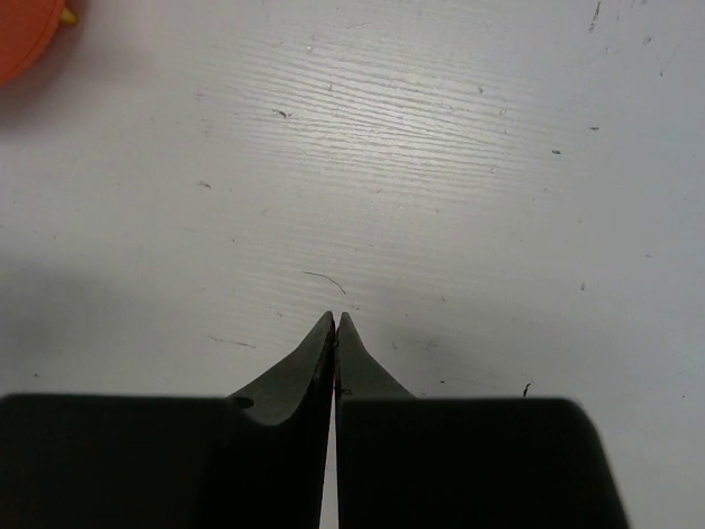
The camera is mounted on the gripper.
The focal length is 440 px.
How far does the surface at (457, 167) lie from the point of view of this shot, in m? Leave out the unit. 0.241
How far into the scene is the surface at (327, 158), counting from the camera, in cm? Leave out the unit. 25.1
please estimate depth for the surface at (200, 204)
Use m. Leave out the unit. 0.264
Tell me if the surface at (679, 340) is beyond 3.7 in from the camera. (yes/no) Yes
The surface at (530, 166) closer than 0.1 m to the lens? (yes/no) No
